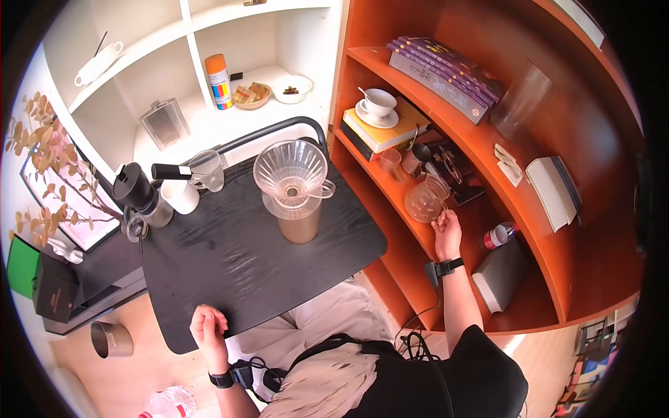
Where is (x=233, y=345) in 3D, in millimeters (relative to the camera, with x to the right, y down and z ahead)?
(-243, 374, 434)

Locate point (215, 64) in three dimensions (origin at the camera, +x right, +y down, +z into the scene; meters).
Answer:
(-0.333, -0.421, 0.483)

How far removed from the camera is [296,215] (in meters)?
0.348

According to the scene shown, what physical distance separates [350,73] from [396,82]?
0.616 ft

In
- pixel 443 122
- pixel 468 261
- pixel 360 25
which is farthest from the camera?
pixel 468 261

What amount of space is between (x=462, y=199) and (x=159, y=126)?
3.077 ft

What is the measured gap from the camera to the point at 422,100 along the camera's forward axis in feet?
1.214

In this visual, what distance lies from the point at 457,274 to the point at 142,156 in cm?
97.6

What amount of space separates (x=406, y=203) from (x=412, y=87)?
1.055 ft

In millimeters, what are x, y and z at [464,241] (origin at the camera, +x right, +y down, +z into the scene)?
(432, 118, 556)

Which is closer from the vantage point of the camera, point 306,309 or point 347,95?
point 306,309

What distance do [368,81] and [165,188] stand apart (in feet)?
2.122

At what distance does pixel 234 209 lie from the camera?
1.597 feet

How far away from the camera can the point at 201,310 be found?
0.999 feet

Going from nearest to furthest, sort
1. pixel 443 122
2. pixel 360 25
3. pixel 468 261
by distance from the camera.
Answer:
pixel 443 122 → pixel 360 25 → pixel 468 261

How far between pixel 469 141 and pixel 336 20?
0.448m

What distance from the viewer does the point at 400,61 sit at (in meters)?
0.393

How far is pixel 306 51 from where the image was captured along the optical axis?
1.883 feet

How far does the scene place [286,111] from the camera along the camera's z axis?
0.621 m

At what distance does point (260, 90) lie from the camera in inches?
23.52

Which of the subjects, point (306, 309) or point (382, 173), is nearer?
point (306, 309)

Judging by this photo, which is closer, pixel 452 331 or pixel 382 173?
pixel 452 331

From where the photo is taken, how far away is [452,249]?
1.422ft
